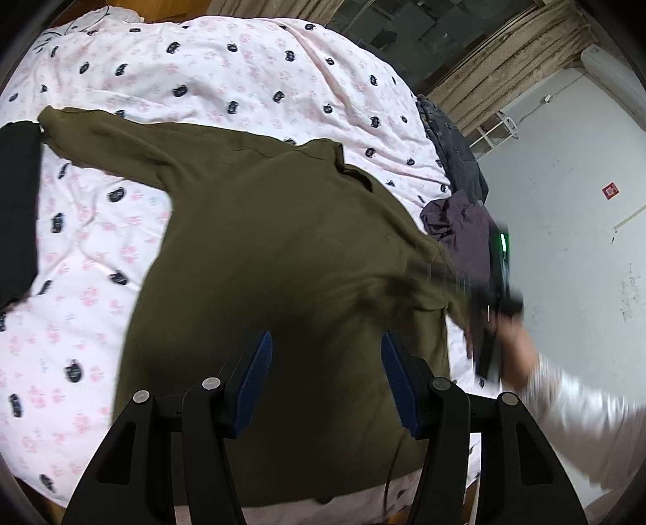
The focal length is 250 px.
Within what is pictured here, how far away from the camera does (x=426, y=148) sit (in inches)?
27.14

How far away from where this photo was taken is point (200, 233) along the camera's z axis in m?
0.315

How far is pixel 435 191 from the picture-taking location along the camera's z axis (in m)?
0.725

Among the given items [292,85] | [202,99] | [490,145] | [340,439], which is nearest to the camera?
[340,439]

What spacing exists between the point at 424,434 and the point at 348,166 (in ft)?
1.807

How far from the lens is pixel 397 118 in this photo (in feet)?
1.974

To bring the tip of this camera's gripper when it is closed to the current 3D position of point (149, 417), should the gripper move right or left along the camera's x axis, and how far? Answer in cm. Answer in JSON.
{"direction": "left", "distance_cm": 5.5}

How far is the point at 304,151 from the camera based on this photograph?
0.491 m

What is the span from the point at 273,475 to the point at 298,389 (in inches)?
5.17

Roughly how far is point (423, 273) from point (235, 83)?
604 mm

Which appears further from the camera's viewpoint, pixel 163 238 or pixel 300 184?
pixel 300 184

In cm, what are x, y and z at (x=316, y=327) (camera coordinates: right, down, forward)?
(-1.1, 8.4, 35.4)

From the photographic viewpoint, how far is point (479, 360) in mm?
251

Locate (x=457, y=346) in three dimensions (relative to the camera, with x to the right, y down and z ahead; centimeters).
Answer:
(33.4, 19.2, 53.3)

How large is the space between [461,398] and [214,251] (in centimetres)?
32.8

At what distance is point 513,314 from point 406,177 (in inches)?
22.81

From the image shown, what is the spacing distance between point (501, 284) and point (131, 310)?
44.6 centimetres

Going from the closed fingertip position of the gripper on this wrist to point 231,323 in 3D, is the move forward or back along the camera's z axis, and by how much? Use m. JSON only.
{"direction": "forward", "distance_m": 0.165}

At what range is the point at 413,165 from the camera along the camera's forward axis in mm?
678

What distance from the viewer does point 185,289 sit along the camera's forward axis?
10.99 inches

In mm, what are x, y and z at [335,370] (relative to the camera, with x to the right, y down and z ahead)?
(17, 148, 340)

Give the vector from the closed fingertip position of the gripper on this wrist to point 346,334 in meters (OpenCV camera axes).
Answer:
(0.036, 0.067, 0.244)

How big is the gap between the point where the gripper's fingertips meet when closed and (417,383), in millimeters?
62

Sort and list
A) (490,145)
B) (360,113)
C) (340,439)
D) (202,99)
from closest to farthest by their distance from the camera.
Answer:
1. (340,439)
2. (202,99)
3. (360,113)
4. (490,145)

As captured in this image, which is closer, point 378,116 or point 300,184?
point 300,184

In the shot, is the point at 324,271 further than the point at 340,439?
Yes

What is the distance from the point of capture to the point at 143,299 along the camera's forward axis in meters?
0.246
